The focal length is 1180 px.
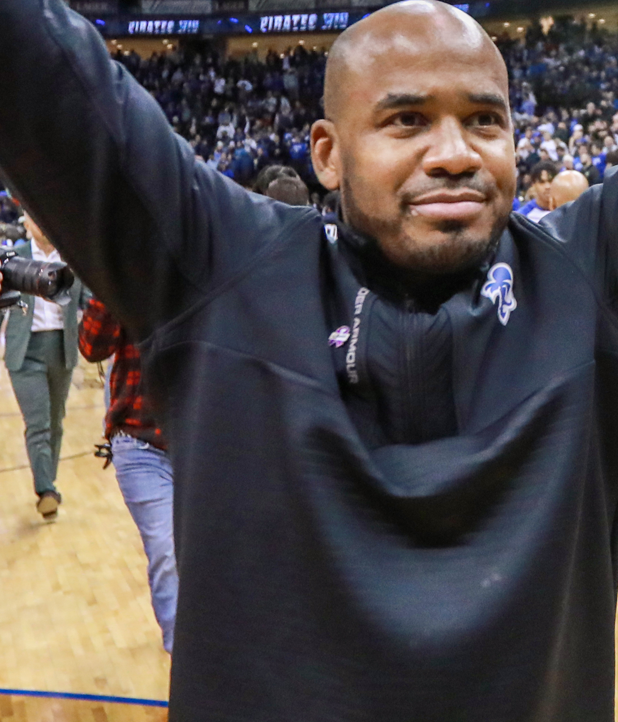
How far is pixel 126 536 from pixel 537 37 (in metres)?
25.2

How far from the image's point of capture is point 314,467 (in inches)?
45.7

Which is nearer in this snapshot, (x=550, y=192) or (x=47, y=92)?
(x=47, y=92)

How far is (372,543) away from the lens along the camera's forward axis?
3.81 feet

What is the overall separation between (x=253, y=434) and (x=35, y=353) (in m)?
6.31

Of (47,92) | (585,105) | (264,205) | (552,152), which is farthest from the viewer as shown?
(585,105)

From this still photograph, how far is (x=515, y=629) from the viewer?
1.16 meters

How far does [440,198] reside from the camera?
123cm

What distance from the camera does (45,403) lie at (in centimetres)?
730

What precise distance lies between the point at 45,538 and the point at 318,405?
6.42 meters

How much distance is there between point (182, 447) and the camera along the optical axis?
1251 mm

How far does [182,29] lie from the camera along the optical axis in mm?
32139

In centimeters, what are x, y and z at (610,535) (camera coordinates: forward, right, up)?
(135, 34, -19)

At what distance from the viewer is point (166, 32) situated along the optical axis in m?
32.4

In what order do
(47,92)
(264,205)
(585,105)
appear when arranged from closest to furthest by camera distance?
(47,92), (264,205), (585,105)

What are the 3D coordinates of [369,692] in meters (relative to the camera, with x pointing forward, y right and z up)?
(1.14, 0.06, -0.30)

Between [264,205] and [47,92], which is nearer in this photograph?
[47,92]

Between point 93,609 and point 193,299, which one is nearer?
point 193,299

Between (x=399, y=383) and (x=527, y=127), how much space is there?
22447mm

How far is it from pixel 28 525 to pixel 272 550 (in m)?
6.73

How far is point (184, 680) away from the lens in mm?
1248

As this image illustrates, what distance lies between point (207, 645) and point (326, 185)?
0.53 metres

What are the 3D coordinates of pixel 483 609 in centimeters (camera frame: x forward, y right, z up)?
(114, 16, -23)
